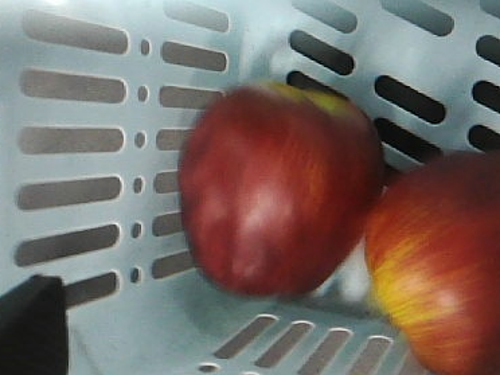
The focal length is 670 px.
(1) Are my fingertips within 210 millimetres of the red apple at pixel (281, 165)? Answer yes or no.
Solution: yes
